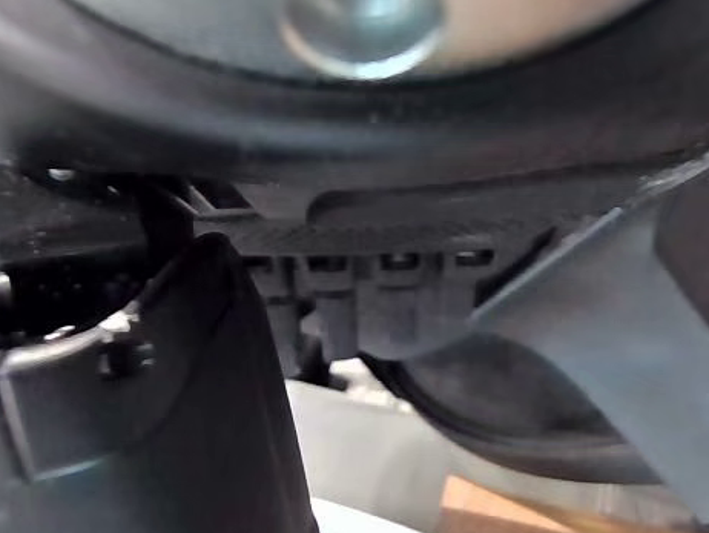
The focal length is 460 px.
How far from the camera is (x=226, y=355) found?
0.213 feet

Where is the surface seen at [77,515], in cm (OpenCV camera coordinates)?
(-3.2, 2.9, 5.0)

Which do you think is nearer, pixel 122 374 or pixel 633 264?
pixel 122 374

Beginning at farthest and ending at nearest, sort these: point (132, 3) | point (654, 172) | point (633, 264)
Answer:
point (633, 264) → point (654, 172) → point (132, 3)

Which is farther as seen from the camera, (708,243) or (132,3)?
(708,243)

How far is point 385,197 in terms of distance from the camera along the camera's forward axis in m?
0.065

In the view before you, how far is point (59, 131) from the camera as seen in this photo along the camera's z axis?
51mm

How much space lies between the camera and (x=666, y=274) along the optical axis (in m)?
0.100

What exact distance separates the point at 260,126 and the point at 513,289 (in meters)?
0.078

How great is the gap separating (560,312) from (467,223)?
50mm

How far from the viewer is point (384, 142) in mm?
54

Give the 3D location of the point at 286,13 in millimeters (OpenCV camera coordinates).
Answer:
(-7, -25, 48)

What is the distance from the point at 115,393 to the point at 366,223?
0.135ft

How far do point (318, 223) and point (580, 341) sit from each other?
0.254 feet

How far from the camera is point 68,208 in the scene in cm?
6.1

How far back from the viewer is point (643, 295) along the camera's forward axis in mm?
104

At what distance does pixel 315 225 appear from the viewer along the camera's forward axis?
0.071 m

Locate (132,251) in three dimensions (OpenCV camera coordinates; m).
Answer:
(-0.031, -0.002, 0.062)

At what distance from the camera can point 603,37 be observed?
5.4 centimetres

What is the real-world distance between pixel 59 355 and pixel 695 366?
127 mm

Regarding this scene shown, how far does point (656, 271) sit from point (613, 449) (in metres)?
0.088

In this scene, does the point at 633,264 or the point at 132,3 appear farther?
the point at 633,264

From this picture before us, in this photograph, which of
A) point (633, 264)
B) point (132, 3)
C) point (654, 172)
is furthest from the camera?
point (633, 264)
